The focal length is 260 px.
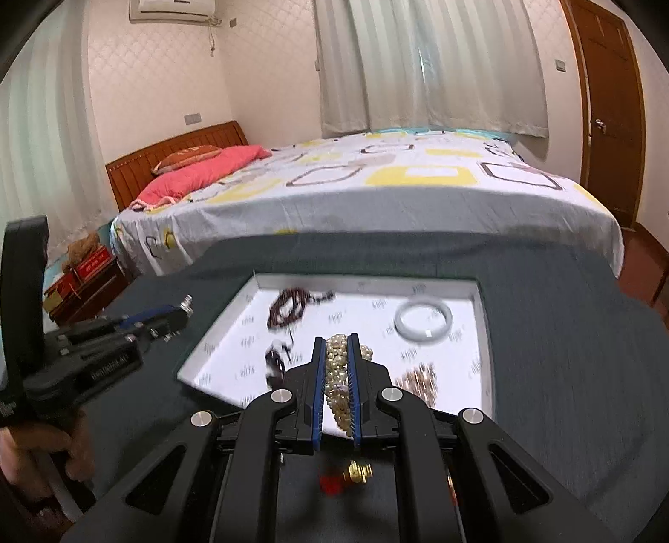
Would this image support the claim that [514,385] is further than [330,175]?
No

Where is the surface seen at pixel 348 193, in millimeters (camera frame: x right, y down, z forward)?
(31, -169, 550)

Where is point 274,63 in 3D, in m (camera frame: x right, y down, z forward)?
(-0.492, -1.696, 1.584)

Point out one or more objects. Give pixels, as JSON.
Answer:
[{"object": "pearl necklace", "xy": [339, 378]}]

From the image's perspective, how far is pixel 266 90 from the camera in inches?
68.76

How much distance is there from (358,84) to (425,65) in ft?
1.633

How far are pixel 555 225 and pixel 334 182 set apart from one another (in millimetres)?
528

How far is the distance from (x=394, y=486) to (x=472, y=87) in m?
1.902

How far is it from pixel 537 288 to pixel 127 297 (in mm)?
836

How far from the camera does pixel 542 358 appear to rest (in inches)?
8.04

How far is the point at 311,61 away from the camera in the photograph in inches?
59.74

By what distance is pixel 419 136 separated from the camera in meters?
1.334

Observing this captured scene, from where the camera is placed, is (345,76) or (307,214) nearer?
(307,214)

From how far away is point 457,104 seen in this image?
1308mm

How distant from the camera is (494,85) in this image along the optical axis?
1.118 metres

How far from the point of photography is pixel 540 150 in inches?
50.25

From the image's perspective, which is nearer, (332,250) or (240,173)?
(332,250)

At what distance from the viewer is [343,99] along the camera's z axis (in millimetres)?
1578
